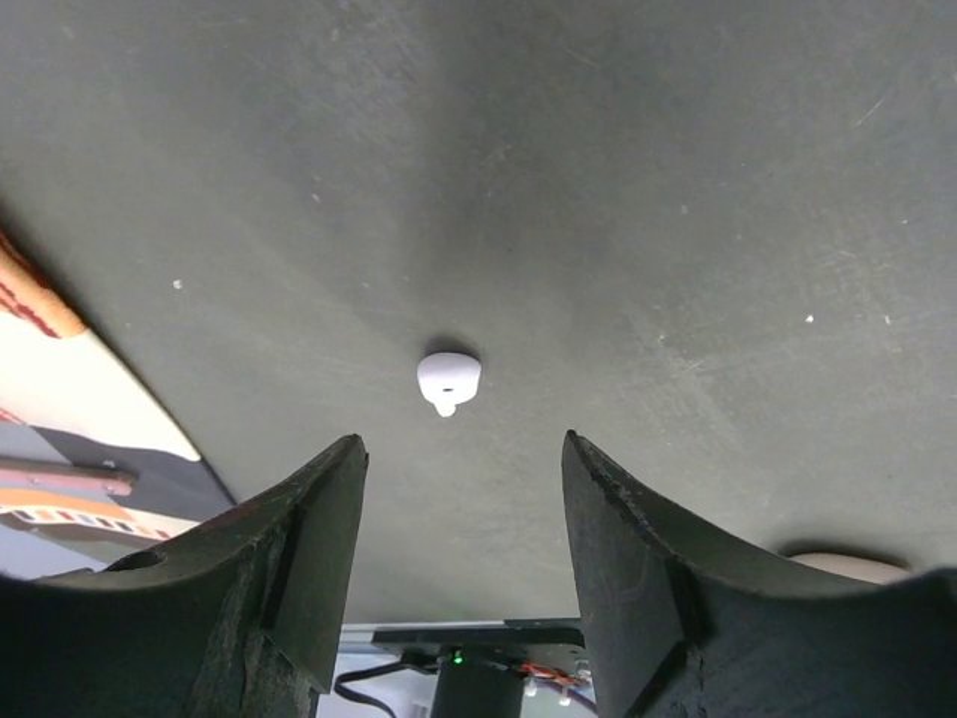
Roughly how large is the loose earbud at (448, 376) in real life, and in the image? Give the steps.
True size ≈ 1.8 cm
Endpoints: (425, 398), (471, 356)
Apparent size = √((471 - 425)² + (398 - 356)²) = 62 px
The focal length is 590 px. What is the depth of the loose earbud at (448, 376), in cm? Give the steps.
Depth = focal length × true size / apparent size = 590 × 1.8 / 62 = 17.1 cm
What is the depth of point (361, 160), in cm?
12.4
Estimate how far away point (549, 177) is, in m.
0.118
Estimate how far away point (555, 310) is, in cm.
14.8
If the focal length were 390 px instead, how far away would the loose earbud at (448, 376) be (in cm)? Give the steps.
Depth = focal length × true size / apparent size = 390 × 1.8 / 62 = 11.3 cm
